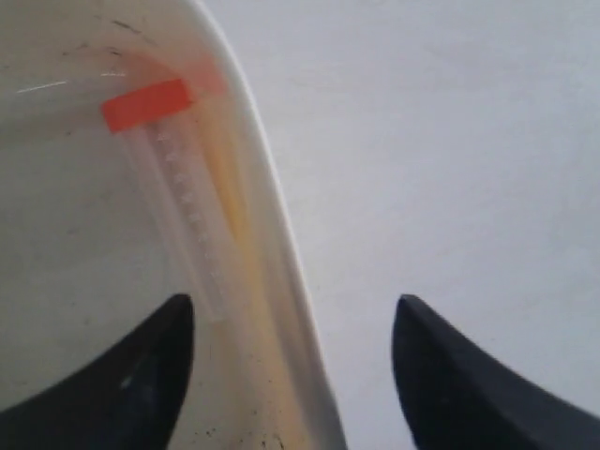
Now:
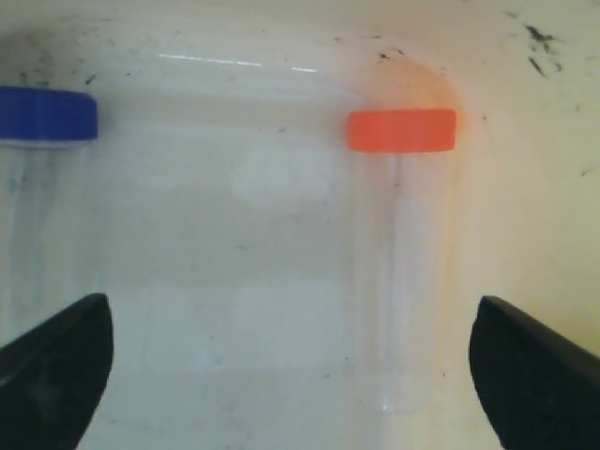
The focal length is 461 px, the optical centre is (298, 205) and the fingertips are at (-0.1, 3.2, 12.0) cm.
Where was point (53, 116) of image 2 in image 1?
out of view
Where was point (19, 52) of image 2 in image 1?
out of view
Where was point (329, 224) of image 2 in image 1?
[135, 193]
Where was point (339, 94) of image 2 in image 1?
[111, 87]
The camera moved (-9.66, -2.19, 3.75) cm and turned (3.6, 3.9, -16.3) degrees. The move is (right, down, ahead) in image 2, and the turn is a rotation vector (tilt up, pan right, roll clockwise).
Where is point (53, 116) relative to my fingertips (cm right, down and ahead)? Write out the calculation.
Same point in image 1: out of view, so can't triangulate
Depth ≈ 13.4 cm
Right of the camera = (x - centre x) × depth / focal length = (53 - 298) × 13.4 / 461 = -7.1 cm
Down from the camera = (y - centre y) × depth / focal length = (116 - 205) × 13.4 / 461 = -2.6 cm
Offset = (right, down, depth) - fingertips = (-7.1, -2.6, 13.4) - (-0.1, 3.2, 12.0) = (-7.0, -5.8, 1.4) cm
Is that point where the fingertips would close? no
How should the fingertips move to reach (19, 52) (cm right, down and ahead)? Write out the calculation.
Same point in image 1: out of view, so can't triangulate
Depth ≈ 13.7 cm
Right of the camera = (x - centre x) × depth / focal length = (19 - 298) × 13.7 / 461 = -8.3 cm
Down from the camera = (y - centre y) × depth / focal length = (52 - 205) × 13.7 / 461 = -4.5 cm
Offset = (right, down, depth) - fingertips = (-8.3, -4.5, 13.7) - (-0.1, 3.2, 12.0) = (-8.2, -7.7, 1.7) cm
Is that point where the fingertips would close? no
